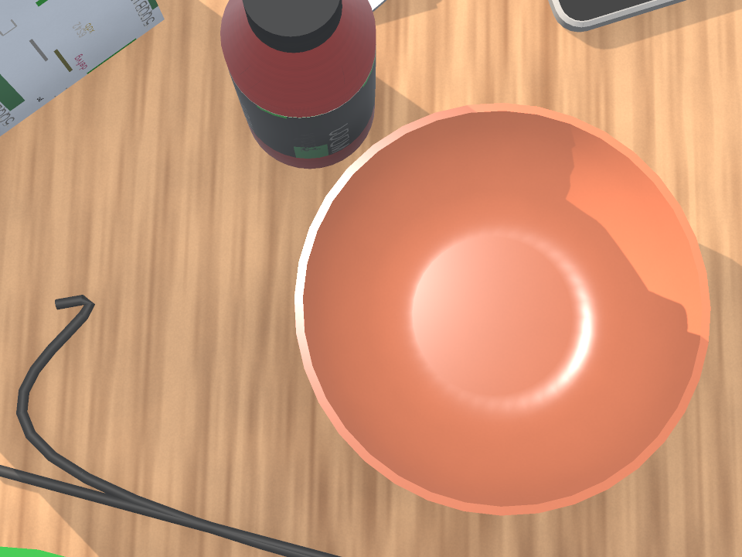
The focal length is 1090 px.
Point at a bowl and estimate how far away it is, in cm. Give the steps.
Position in the image: (502, 309)
Edge pixels: (354, 161), (649, 457)
Span in the image = √((649 − 354)² + (457 − 161)²) = 418 px
Actual span ≈ 14.6 cm
Depth = focal length × actual span / span in the image = 1090 × 14.6 / 418 = 38.1 cm
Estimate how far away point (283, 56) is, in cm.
33.8
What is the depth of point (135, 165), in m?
0.428
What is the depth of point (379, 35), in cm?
43.7
